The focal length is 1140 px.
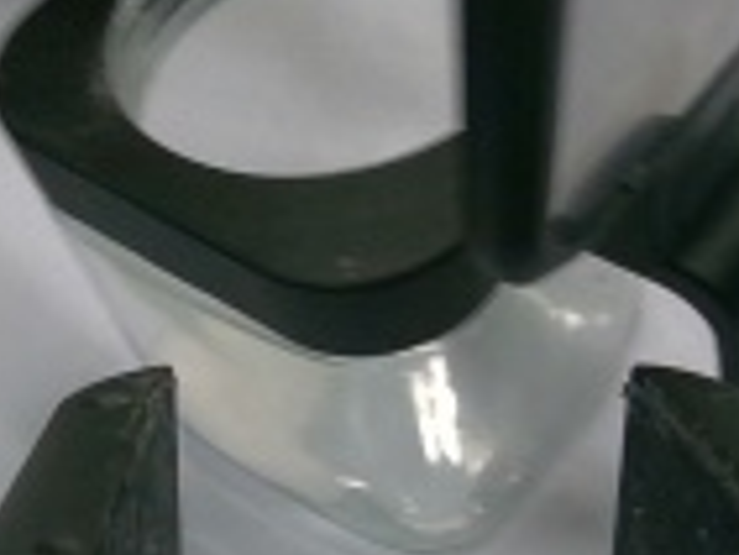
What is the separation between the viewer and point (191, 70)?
0.875 ft

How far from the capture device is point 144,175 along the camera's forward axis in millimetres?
133

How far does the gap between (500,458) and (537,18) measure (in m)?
0.129

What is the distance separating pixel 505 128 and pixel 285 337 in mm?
50

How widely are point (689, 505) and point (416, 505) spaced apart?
0.109 meters

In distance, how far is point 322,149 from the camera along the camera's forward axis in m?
0.245

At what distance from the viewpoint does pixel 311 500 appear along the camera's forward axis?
196 millimetres

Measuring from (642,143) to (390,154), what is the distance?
138 millimetres

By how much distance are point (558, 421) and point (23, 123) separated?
0.339ft

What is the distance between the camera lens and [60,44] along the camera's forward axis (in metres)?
0.149

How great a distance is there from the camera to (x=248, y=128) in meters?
0.252

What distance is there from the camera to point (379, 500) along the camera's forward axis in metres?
0.193

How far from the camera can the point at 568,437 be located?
7.69 inches

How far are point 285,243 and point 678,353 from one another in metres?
0.103

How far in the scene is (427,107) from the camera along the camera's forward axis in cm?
24.7

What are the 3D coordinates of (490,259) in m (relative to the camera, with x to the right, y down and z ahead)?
(0.010, -0.001, 0.095)

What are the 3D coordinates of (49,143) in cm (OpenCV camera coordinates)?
(-3.9, -1.6, 13.8)

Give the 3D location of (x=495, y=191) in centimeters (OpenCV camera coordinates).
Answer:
(0.9, -0.6, 8.9)
